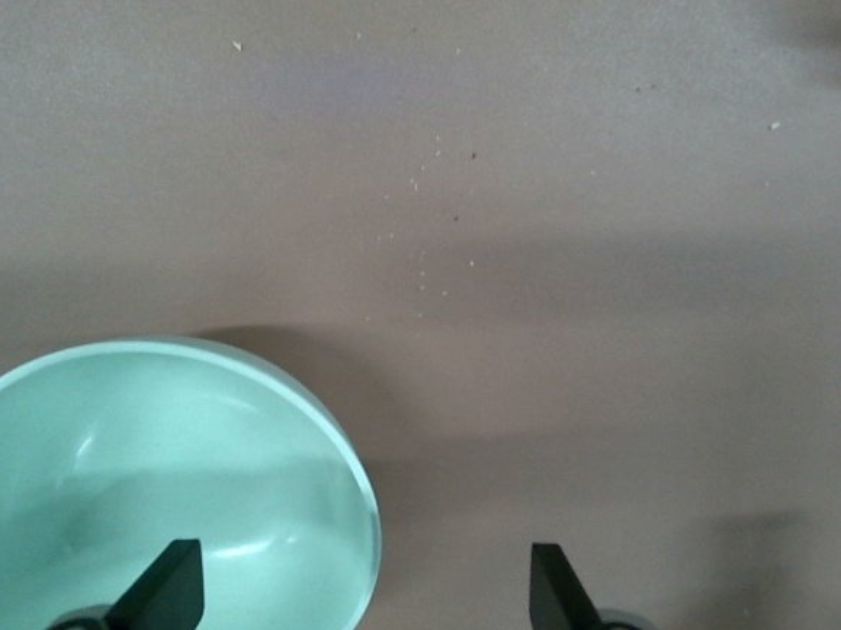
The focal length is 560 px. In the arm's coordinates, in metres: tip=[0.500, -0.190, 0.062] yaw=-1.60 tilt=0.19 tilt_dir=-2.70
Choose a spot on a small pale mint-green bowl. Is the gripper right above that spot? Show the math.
Small pale mint-green bowl: at (106, 450)
Where the gripper would land: (369, 520)
Gap right in the picture ≈ -0.097 m
Gap up in the picture ≈ 0.010 m
Picture right, in the arm's axes = (cos(yaw), sin(yaw)) = (cos(-1.60), sin(-1.60)) = (-0.029, -1.000)
Picture up, in the arm's axes = (-sin(yaw), cos(yaw)) = (1.000, -0.029)
Move = gap right × picture right + gap up × picture up = -0.097 × (-0.029, -1.000) + 0.010 × (1.000, -0.029) = (0.013, 0.097) m
New position = tip + move = (0.500, -0.190) + (0.013, 0.097) = (0.513, -0.093) m
Distance to move = √(0.013² + 0.097²) = 0.098 m
Lined up (within 0.02 m)? 0.098 ≥ 0.02, so no
